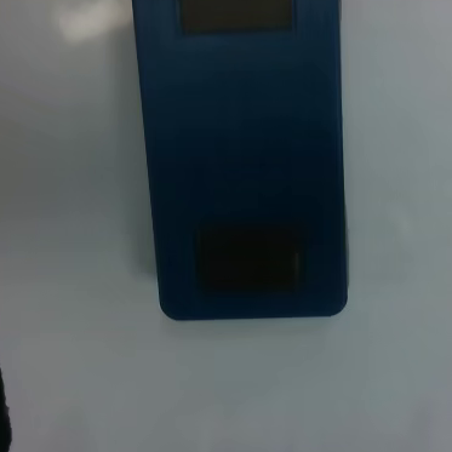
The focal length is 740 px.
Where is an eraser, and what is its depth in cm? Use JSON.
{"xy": [238, 119], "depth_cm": 19.6}
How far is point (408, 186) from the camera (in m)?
0.221
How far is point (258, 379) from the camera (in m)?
0.233
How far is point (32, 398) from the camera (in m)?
0.236
